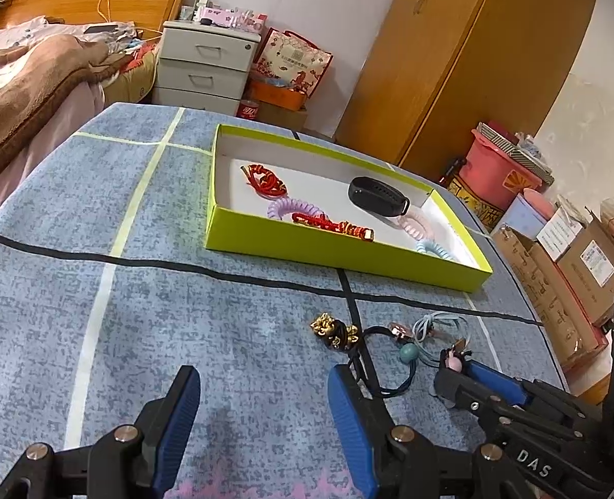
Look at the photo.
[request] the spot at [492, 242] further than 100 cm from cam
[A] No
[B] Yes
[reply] A
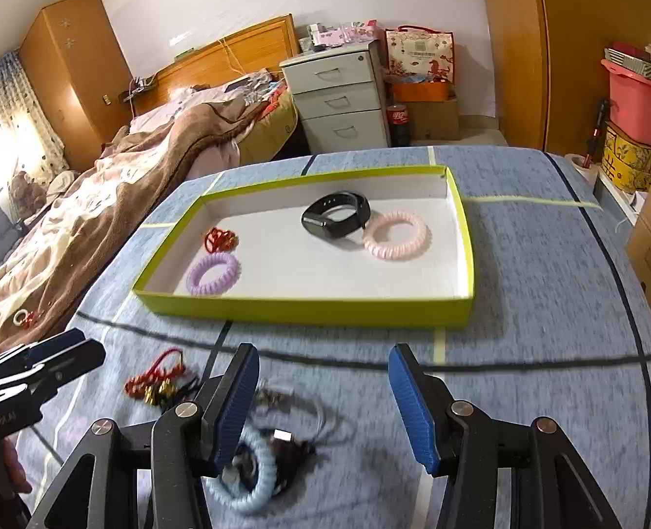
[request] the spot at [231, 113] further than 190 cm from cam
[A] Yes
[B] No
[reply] B
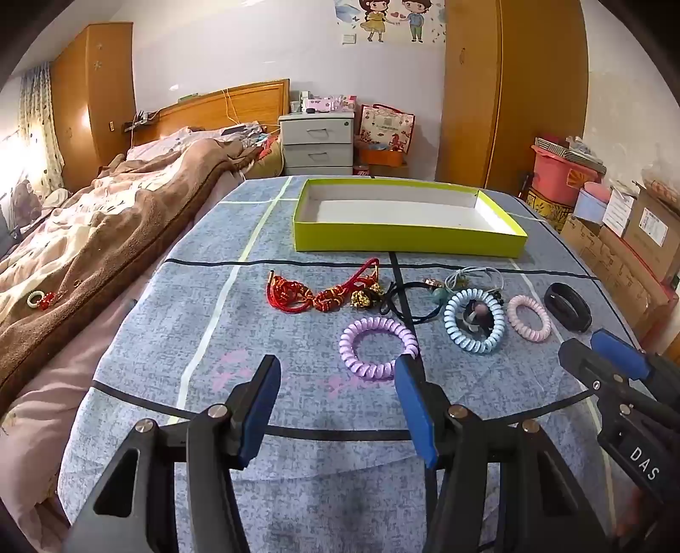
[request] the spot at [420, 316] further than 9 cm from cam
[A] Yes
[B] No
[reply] A
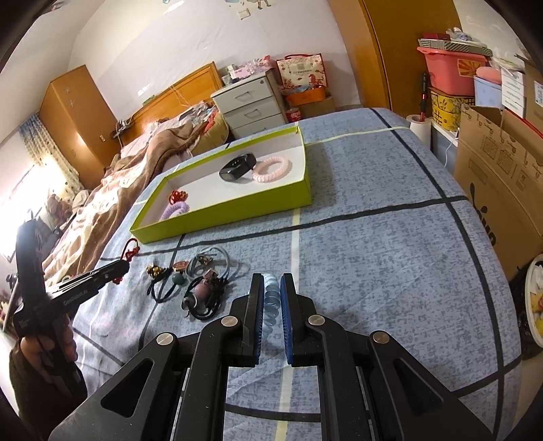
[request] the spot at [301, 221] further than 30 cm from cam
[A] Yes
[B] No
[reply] B
